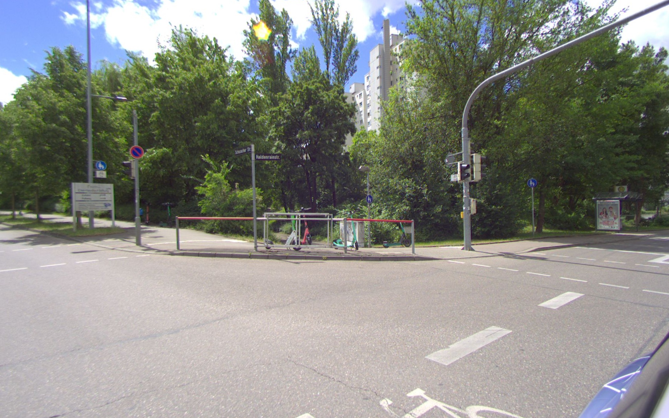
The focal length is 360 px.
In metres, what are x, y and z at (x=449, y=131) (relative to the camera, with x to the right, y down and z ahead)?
(6.35, -4.12, 20.14)

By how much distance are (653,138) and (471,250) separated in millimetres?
26000

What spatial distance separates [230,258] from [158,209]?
1558cm

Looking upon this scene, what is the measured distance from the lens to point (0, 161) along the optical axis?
2088 centimetres

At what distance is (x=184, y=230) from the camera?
17.3m

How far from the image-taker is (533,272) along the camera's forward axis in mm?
8151

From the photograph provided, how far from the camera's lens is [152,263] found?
28.4ft

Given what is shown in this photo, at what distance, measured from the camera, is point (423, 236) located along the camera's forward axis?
1898 cm

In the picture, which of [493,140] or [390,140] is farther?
[390,140]

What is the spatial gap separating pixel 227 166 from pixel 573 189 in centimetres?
2979

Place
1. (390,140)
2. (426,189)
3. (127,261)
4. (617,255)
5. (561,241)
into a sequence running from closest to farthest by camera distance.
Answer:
(127,261)
(617,255)
(561,241)
(426,189)
(390,140)

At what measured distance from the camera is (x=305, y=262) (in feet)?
29.7

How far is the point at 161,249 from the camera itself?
10.8 metres

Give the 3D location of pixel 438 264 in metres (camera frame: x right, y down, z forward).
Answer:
(2.60, 1.35, 9.16)

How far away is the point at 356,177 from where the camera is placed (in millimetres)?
43024

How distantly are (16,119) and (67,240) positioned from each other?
5423mm

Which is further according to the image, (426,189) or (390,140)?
(390,140)

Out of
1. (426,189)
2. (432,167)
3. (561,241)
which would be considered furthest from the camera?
(432,167)

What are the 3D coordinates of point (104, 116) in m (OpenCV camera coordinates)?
(-10.96, -4.23, 16.89)

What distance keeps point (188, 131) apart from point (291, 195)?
14.2 meters

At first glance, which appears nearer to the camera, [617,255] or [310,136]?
[617,255]

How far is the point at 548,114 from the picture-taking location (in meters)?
21.5

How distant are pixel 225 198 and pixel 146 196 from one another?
8.50 metres
